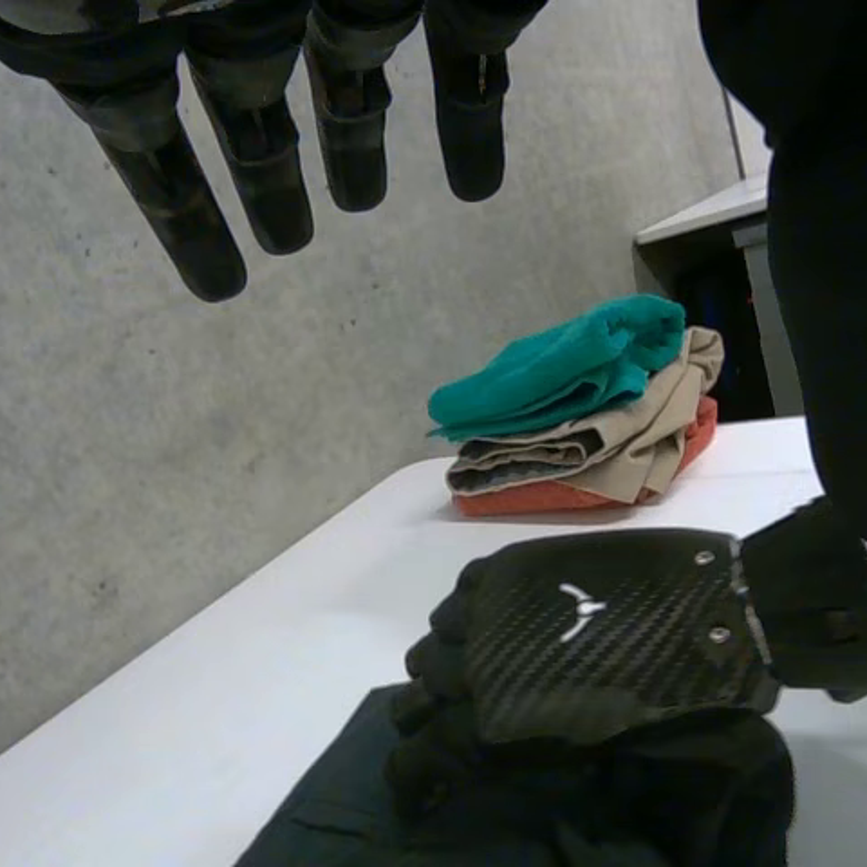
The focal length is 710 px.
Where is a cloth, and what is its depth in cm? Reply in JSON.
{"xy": [584, 365], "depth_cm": 56.9}
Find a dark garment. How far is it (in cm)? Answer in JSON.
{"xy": [685, 802], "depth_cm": 19.9}
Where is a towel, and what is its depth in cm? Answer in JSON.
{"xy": [540, 495], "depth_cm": 64.5}
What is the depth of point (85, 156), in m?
0.683
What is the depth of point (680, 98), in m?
2.101
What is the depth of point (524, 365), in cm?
60.2
